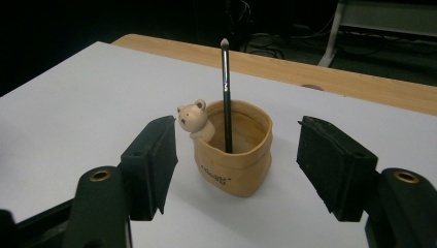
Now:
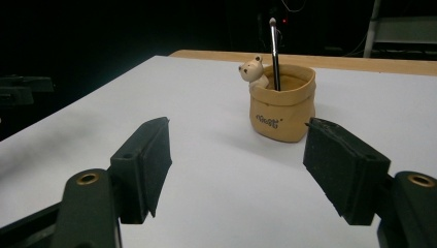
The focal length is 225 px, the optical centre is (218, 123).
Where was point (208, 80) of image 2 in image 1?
[156, 86]
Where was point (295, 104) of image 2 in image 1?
[245, 167]
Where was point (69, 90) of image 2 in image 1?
out of view
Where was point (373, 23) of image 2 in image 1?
[341, 5]
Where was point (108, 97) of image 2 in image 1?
[30, 102]
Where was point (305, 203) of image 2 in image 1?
out of view
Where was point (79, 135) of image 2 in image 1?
out of view
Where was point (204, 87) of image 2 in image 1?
[150, 97]
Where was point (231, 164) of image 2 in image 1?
[170, 226]
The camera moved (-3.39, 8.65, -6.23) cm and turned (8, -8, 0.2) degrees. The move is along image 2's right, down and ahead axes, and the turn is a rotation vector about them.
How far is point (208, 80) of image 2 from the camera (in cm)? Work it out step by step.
Same point in image 1: (156, 86)
Lens distortion: small
With the camera's turn undone = (156, 86) rotated by (-8, 8, -0.2) degrees = (189, 119)
Disparity in y = 119 - 80 = 39 px
Pixels from centre = 119 - 123 = -4 px
Depth = (focal length × move down - pixels from centre × move ahead) / disparity = (225 × 8.65 - (-4) × (-6.23)) / 39 = (1946.25 - 24.92) / 39 = 1921.33 / 39 = 49.3 cm
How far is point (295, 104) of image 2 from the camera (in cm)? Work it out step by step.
Same point in image 1: (245, 167)
Lens distortion: small
With the camera's turn undone = (245, 167) rotated by (-8, 8, -0.2) degrees = (280, 202)
Disparity in y = 202 - 104 = 98 px
Pixels from centre = 202 - 123 = 79 px
Depth = (focal length × move down - pixels from centre × move ahead) / disparity = (225 × 8.65 - 79 × (-6.23)) / 98 = (1946.25 - (-492.17)) / 98 = 2438.42 / 98 = 24.9 cm
